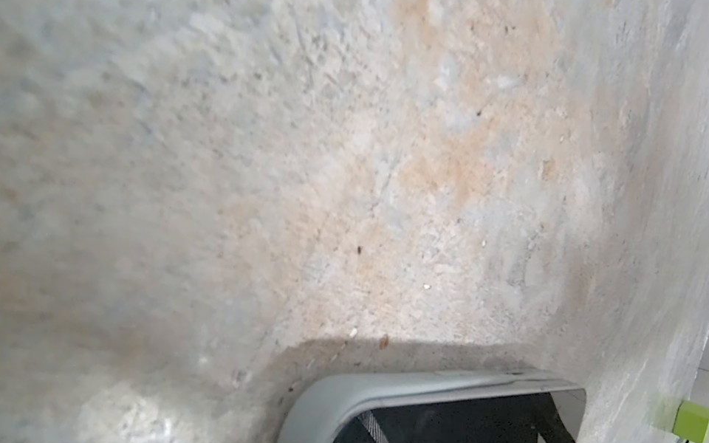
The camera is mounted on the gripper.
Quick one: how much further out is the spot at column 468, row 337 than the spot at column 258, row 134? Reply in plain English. About 6.3 cm.
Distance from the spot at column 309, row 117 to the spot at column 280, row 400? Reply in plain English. About 5.1 cm apart.
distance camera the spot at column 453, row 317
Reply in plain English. That's 14.0 cm.
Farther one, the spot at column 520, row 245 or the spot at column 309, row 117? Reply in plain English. It's the spot at column 520, row 245.
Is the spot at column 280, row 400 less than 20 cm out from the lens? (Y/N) Y.
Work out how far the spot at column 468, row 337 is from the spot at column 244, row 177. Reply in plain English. Around 9.3 cm.
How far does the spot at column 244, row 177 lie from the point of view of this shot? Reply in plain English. Looks like 8.4 cm.
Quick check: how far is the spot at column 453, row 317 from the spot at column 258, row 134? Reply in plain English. Around 8.1 cm.
